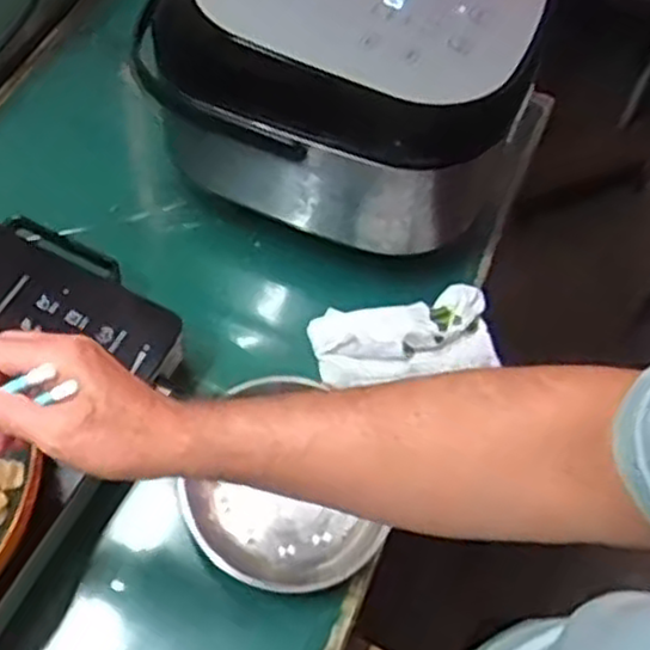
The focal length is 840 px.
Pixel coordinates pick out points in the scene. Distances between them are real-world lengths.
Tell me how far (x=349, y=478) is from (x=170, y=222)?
0.47 metres

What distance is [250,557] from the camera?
68.4cm

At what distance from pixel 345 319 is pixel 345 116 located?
191 mm

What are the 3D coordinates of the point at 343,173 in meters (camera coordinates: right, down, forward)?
(0.014, -0.130, 0.710)

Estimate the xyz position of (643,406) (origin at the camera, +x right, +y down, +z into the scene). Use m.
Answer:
(0.137, 0.033, 0.399)

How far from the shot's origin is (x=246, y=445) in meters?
0.48

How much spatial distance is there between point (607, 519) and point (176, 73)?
1.617ft

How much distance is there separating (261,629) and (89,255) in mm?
361

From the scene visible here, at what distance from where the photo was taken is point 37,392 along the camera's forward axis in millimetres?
478

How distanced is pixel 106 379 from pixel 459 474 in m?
0.20

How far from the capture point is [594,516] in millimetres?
458

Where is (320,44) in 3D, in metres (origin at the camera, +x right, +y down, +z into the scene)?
(-0.004, -0.220, 0.640)

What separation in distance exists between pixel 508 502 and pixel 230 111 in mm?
392

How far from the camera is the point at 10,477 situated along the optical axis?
62.6cm

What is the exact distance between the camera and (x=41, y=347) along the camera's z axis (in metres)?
0.48

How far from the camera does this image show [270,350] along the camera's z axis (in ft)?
3.40

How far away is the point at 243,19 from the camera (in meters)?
0.64

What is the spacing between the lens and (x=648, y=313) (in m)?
1.83
